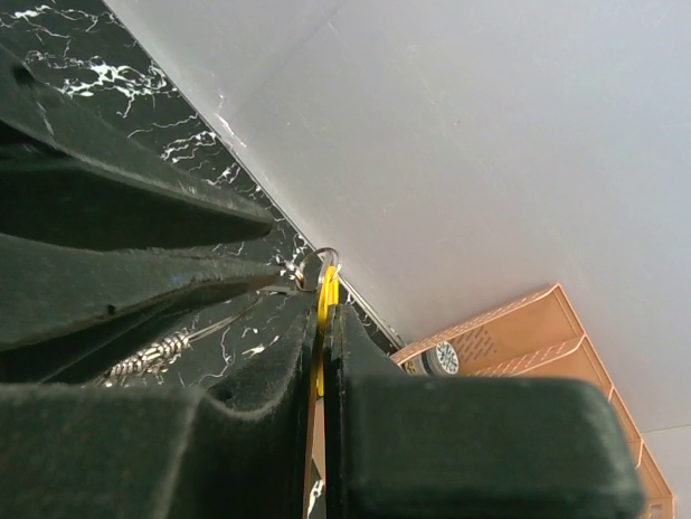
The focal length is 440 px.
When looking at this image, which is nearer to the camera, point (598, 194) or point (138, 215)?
point (138, 215)

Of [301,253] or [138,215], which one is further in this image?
[301,253]

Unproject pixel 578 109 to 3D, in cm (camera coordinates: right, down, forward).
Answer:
(28.2, -18.2, 52.6)

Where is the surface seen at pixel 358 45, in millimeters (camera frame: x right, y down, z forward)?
(17, -281, 576)

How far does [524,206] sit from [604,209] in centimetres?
9.8

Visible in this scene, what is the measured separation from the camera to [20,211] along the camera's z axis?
99 millimetres

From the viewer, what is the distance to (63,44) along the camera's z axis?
0.549 metres

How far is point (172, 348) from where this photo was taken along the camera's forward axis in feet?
1.564

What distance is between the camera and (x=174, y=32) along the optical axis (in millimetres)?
647

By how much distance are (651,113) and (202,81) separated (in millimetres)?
605

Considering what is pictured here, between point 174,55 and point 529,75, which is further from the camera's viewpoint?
point 174,55

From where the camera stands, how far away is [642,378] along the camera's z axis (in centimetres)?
65.3

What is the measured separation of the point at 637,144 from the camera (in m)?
0.520

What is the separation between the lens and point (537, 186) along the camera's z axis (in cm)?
58.7

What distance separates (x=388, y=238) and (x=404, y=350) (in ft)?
0.605

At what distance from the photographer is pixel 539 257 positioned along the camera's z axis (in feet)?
2.078

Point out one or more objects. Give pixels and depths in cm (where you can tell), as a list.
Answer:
- yellow-orange key [327,284]: 14.1 cm
- thin silver keyring [316,261]

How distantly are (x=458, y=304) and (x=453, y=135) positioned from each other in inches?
10.87
